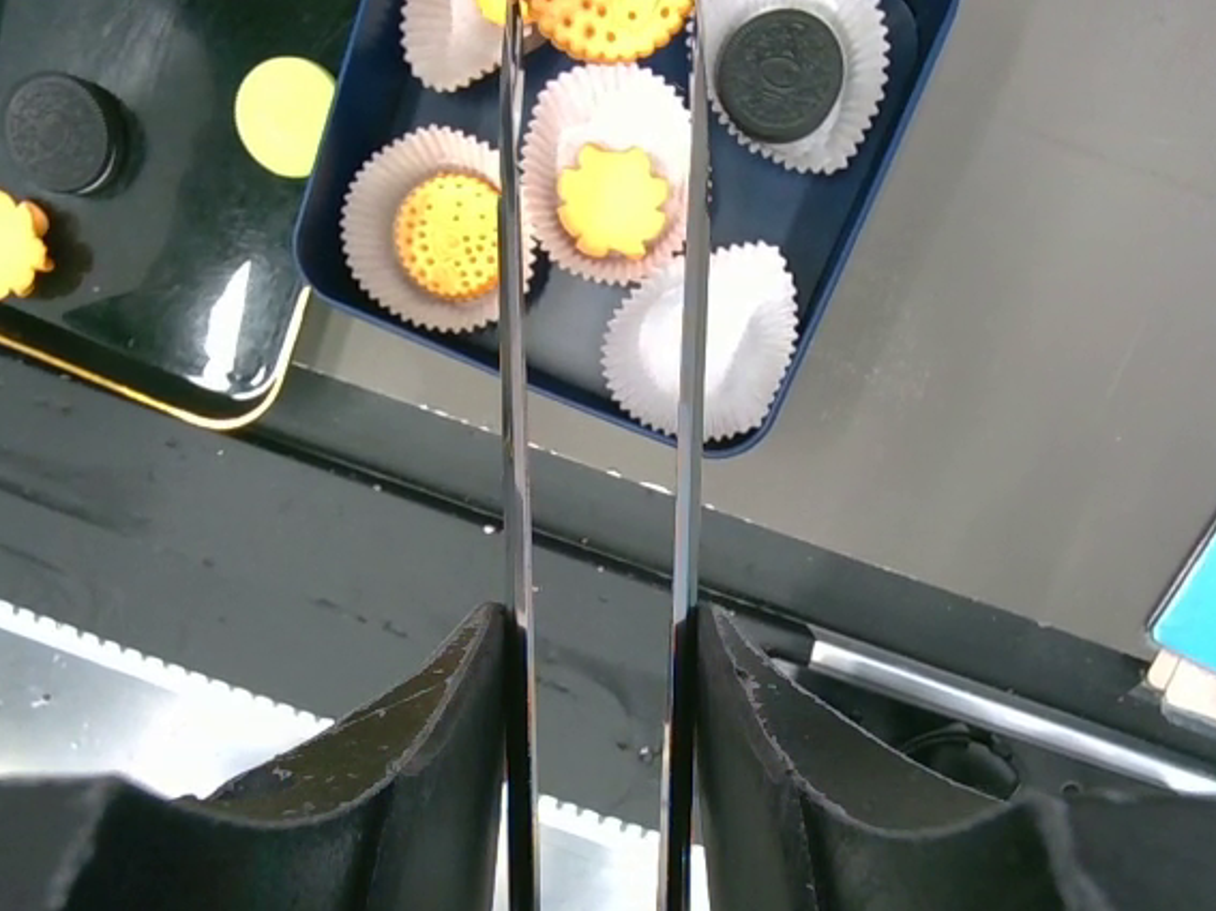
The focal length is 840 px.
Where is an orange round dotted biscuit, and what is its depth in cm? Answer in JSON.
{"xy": [447, 215], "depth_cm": 33.3}
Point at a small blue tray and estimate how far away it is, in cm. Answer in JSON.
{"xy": [809, 215], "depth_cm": 33.1}
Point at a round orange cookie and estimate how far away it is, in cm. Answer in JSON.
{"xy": [599, 26], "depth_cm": 20.6}
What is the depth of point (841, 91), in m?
0.31
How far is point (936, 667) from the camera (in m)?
0.38
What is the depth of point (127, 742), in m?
0.41
